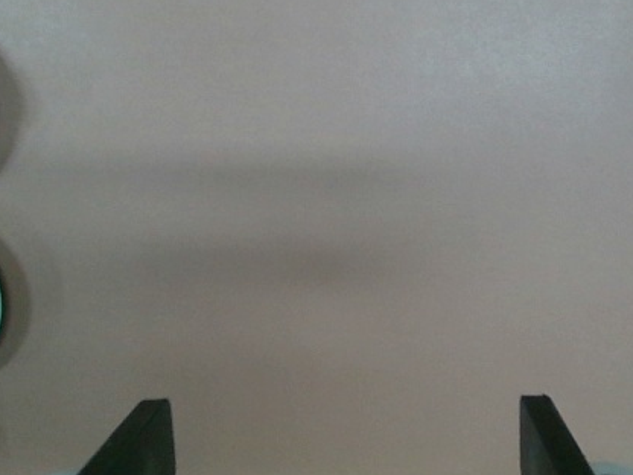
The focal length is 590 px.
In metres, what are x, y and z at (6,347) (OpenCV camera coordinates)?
(-0.340, 0.120, 0.705)

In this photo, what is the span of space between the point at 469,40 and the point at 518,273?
9.36 inches

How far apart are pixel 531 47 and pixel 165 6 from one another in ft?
1.181

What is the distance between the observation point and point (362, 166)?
58.7cm

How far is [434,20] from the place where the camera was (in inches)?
21.27

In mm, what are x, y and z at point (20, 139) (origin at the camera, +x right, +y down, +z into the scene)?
(-305, -103, 642)

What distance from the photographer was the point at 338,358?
641 millimetres

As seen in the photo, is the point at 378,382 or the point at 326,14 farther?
the point at 378,382

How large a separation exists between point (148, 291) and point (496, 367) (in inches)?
14.90

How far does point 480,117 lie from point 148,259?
375 millimetres

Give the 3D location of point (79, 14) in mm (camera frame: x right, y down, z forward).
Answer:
(-235, -223, 599)

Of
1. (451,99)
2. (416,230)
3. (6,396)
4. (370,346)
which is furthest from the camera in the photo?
(6,396)

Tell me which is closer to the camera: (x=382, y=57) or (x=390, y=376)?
(x=382, y=57)

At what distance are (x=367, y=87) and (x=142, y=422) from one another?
0.472 m

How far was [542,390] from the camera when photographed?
0.611 metres

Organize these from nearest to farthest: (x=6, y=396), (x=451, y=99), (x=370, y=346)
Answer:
(x=451, y=99)
(x=370, y=346)
(x=6, y=396)

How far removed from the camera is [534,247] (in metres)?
0.576

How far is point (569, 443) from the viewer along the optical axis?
0.398ft

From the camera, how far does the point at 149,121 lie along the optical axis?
0.613 m

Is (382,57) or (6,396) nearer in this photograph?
(382,57)

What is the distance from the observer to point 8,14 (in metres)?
0.611

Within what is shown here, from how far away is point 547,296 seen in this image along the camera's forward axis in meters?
0.586

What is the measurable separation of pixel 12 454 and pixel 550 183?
67.2cm
